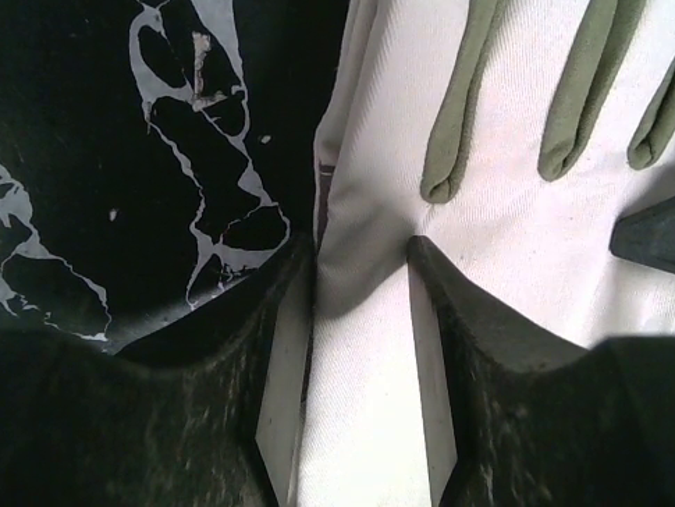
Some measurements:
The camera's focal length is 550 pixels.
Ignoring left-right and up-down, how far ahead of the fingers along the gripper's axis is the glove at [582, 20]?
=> 3.6 centimeters
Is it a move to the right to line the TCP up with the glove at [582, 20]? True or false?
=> true
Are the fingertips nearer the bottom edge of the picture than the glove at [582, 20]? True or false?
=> true
